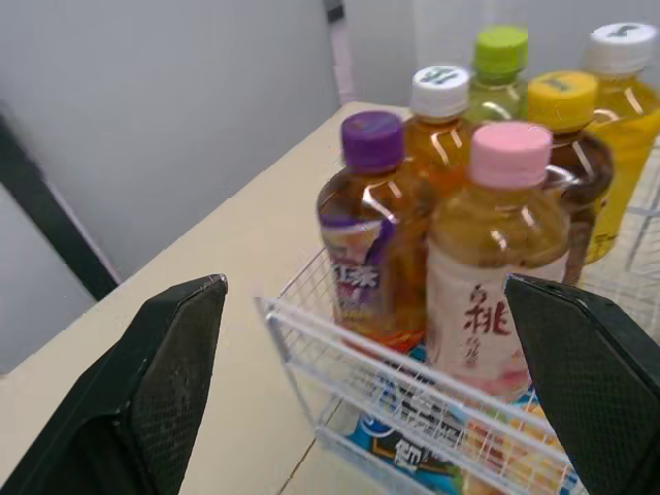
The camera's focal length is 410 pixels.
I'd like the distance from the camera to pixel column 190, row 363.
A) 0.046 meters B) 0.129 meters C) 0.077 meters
C)
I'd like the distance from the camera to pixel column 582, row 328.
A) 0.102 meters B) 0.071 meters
B)
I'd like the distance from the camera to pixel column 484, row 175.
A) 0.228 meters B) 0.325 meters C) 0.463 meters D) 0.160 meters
D)
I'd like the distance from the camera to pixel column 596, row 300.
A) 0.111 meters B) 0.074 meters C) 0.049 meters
B)
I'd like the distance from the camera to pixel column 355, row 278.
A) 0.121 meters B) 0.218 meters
B)
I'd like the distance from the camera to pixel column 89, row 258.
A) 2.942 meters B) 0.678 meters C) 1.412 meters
B)
